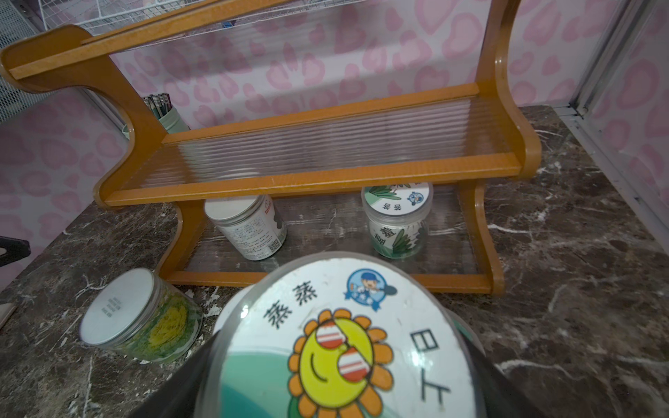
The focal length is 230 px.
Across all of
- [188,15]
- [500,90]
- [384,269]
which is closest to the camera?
[384,269]

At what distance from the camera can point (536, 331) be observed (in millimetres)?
257

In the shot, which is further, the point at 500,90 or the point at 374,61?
the point at 374,61

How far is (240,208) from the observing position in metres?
0.31

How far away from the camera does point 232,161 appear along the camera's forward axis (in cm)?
30.8

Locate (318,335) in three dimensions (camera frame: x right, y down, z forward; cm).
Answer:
(-0.4, 3.8, 7.5)

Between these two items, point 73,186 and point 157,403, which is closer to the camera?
point 157,403

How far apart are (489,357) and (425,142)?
8.90 inches

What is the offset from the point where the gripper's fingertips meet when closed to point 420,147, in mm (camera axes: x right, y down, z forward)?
(93, -113, 153)

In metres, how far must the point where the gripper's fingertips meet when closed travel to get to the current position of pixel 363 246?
0.28

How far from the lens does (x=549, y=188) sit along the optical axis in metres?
0.36

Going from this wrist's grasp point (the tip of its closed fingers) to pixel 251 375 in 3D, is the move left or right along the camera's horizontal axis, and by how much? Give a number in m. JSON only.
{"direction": "left", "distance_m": 0.025}

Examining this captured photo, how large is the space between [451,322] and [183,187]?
1.017 feet

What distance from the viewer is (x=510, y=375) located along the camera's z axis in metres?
0.24

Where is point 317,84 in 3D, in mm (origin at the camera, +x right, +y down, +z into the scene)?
(-36, -281, 563)

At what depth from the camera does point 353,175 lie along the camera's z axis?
0.771 ft

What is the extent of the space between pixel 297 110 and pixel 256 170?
0.39 meters

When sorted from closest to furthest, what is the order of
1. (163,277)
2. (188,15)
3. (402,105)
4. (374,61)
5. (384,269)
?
(384,269), (188,15), (402,105), (163,277), (374,61)

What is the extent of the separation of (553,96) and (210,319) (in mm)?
780

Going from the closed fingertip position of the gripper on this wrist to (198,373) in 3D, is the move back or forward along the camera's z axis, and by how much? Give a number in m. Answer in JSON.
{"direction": "back", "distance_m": 0.020}

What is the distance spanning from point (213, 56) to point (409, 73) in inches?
17.88

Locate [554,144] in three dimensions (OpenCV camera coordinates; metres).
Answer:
(0.393, -0.108, 0.412)

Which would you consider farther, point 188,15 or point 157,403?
point 188,15

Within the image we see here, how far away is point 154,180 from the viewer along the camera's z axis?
1.050ft

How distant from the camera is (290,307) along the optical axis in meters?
0.08

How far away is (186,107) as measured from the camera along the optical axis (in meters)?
0.66

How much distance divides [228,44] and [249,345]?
2.054 feet
